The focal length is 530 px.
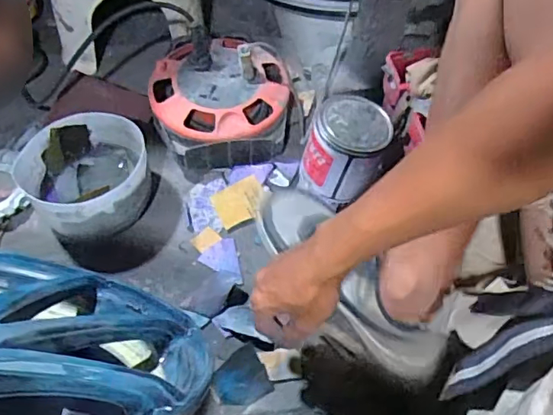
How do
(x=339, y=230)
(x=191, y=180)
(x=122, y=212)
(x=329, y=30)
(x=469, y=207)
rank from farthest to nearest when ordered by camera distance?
(x=329, y=30), (x=191, y=180), (x=122, y=212), (x=339, y=230), (x=469, y=207)

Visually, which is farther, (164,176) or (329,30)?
(329,30)

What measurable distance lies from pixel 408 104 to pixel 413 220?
1.109ft

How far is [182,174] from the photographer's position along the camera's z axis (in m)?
0.774

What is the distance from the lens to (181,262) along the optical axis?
2.318 feet

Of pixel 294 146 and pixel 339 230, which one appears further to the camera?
pixel 294 146

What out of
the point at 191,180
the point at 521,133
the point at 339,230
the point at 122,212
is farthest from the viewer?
the point at 191,180

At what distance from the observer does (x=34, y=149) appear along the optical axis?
27.25 inches

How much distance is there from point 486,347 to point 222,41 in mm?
575

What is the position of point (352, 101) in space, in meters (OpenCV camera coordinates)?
(0.101, -0.142, 0.707)

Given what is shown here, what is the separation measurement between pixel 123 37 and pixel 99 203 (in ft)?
1.192

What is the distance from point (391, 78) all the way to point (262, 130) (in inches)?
7.34

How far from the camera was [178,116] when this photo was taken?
0.726 m

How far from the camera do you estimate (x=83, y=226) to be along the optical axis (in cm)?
66.1

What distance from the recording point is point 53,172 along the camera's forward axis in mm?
714

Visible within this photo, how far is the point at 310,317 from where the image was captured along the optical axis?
1.591ft

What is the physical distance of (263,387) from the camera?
24.40 inches

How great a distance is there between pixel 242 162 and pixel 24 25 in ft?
1.447

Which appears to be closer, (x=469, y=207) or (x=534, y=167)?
(x=534, y=167)

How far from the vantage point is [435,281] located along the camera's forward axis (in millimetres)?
533

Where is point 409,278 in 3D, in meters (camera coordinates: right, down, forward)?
(0.136, 0.073, 0.538)

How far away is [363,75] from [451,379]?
18.63 inches

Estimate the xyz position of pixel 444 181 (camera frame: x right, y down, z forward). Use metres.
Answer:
(0.112, -0.018, 0.352)
